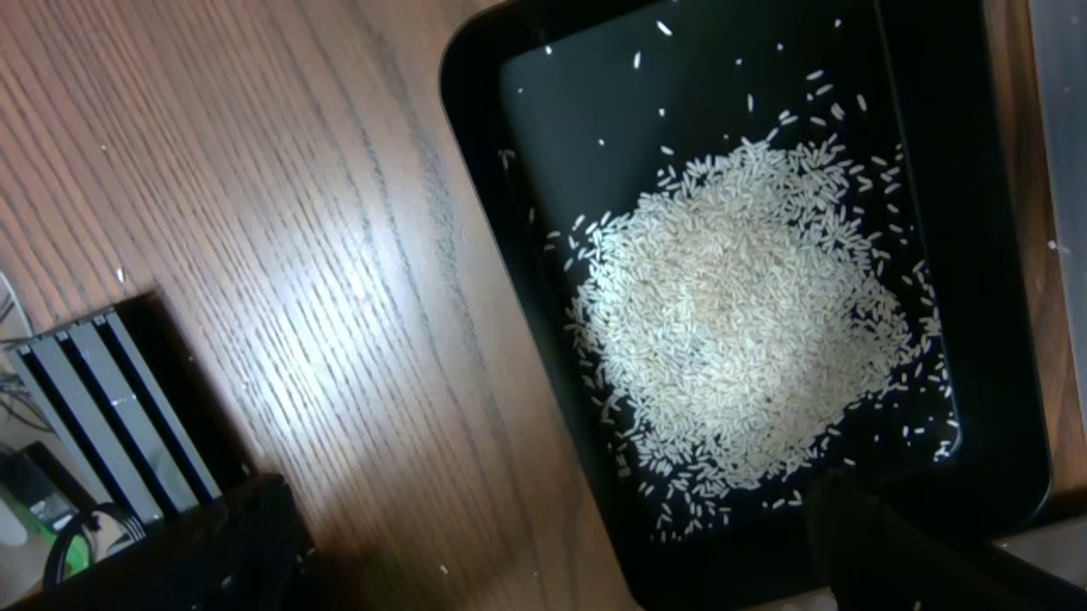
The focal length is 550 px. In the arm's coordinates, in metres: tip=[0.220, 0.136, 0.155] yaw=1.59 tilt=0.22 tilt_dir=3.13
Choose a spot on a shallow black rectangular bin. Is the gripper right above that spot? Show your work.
Shallow black rectangular bin: at (534, 109)
Going straight down, the gripper lands at: (543, 296)
Gap right in the picture: about -0.004 m
Gap up in the picture: about 0.081 m
Picture right, in the arm's axes = (cos(yaw), sin(yaw)) = (cos(1.59), sin(1.59)) = (-0.019, 1.000)
Picture up, in the arm's axes = (-sin(yaw), cos(yaw)) = (-1.000, -0.019)
Move = gap right * picture right + gap up * picture up = -0.004 * (-0.019, 1.000) + 0.081 * (-1.000, -0.019) = (-0.081, -0.006) m
New position = tip + move = (0.220, 0.136) + (-0.081, -0.006) = (0.139, 0.130) m
Length of the move = sqrt((-0.081)^2 + (-0.006)^2) = 0.081 m
Lined up (within 0.02 m)? 0.081 >= 0.02, so no
